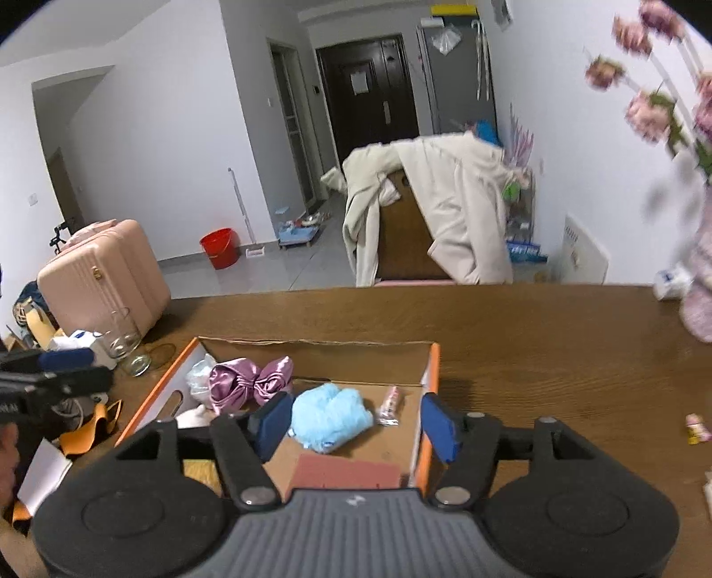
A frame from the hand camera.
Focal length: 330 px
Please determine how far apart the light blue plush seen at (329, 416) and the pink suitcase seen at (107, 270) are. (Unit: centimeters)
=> 50.8 cm
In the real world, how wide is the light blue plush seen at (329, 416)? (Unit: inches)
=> 3.4 in
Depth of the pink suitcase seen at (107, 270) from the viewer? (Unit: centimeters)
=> 48.8 cm
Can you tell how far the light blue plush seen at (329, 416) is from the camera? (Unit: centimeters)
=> 33.6 cm
